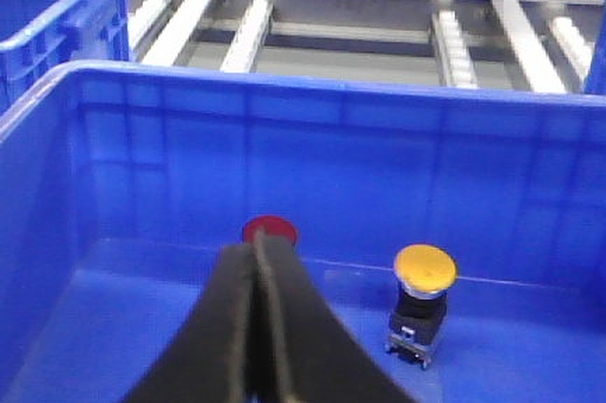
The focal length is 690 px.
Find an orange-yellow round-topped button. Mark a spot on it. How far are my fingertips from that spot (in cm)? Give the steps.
Where the fingertips would meet: at (259, 293), depth ~ 11.7 cm
Orange-yellow round-topped button: at (424, 267), depth ~ 44.3 cm
Forward = object depth - fingertip depth = 44.3 - 11.7 = 32.6 cm
Right of the fingertips ~ 11.4 cm
Down from the fingertips ~ 7.3 cm
Total distance = sqrt(forward**2 + right**2 + down**2) = sqrt(32.6**2 + 11.4**2 + 7.3**2) = 35.3 cm
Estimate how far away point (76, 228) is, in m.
0.548
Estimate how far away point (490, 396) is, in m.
0.456
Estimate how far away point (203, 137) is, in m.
0.522
